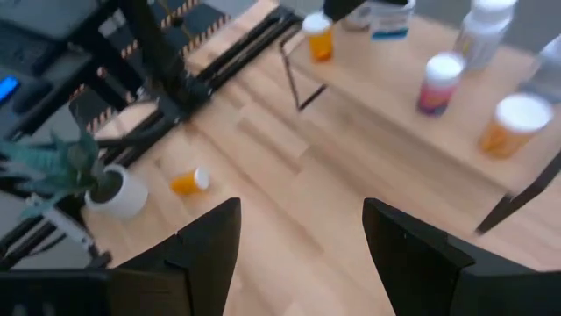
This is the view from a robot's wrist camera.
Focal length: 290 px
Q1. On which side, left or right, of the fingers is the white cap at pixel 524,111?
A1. Right.

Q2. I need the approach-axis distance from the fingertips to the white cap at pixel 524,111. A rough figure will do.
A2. About 0.20 meters.

